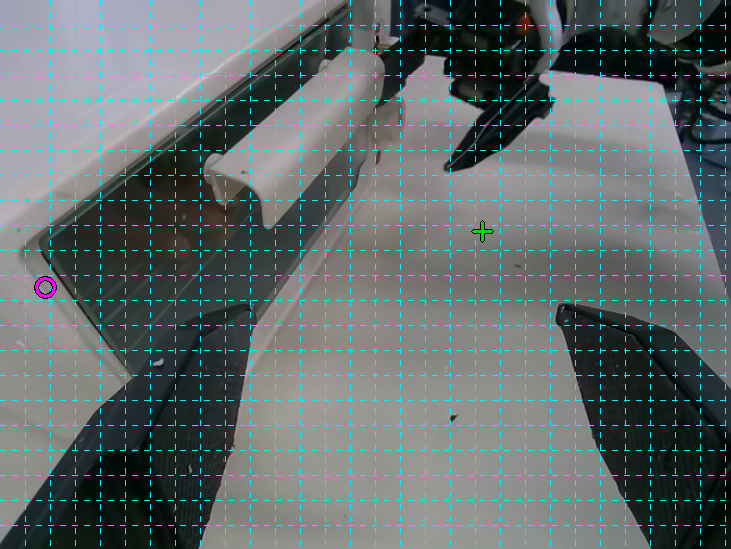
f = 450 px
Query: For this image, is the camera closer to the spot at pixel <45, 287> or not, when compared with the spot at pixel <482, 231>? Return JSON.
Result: {"estimate": true}
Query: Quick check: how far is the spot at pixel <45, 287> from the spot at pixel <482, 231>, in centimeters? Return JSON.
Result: {"estimate_cm": 30.6}
